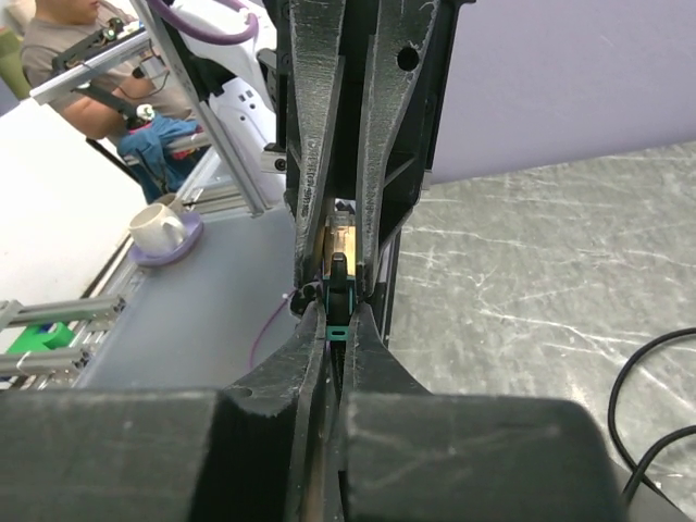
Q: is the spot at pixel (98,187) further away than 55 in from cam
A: yes
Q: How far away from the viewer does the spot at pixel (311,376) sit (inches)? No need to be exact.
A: 3 in, roughly.
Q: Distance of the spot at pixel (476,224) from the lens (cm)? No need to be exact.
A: Depth: 67 cm.
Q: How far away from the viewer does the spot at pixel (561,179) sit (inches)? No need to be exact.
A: 27 in or so.
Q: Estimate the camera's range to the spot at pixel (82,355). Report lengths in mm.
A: The spot at pixel (82,355) sits about 711 mm away.
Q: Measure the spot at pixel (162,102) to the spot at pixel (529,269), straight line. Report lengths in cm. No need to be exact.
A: roughly 131 cm
